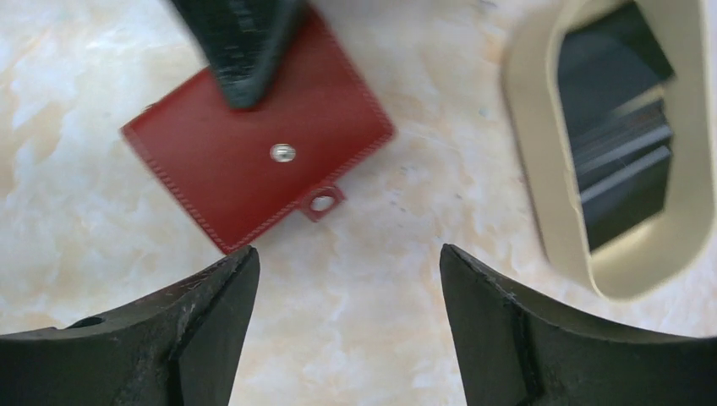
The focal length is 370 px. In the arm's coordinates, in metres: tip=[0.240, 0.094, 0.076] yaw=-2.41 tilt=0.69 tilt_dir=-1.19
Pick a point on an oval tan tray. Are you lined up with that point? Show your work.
Oval tan tray: pixel (528, 127)
Spot straight below the gripper: (321, 217)
Gap right in the image: about 0.117 m
Gap up in the image: about 0.051 m
Image right, in the arm's axes = (cos(yaw), sin(yaw)) = (cos(-2.41), sin(-2.41)) = (-0.744, -0.668)
Image up, in the arm's axes = (-sin(yaw), cos(yaw)) = (0.668, -0.744)
Move = gap right * image right + gap up * image up = 0.117 * (-0.744, -0.668) + 0.051 * (0.668, -0.744) = (-0.053, -0.116) m
New position = tip + move = (0.240, 0.094) + (-0.053, -0.116) = (0.187, -0.022) m
Length of the move = sqrt((-0.053)^2 + (-0.116)^2) = 0.128 m
Lined up (within 0.02 m)? 0.128 >= 0.02, so no
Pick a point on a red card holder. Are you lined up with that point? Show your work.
Red card holder: pixel (254, 161)
Spot straight below the gripper: (321, 217)
Gap right in the image: about -0.035 m
Gap up in the image: about 0.034 m
Image right, in the arm's axes = (cos(yaw), sin(yaw)) = (cos(-2.41), sin(-2.41)) = (-0.744, -0.668)
Image up, in the arm's axes = (-sin(yaw), cos(yaw)) = (0.668, -0.744)
Move = gap right * image right + gap up * image up = -0.035 * (-0.744, -0.668) + 0.034 * (0.668, -0.744) = (0.049, -0.002) m
New position = tip + move = (0.240, 0.094) + (0.049, -0.002) = (0.289, 0.092) m
Length of the move = sqrt(0.049^2 + (-0.002)^2) = 0.049 m
Lined up (within 0.02 m)? 0.049 >= 0.02, so no
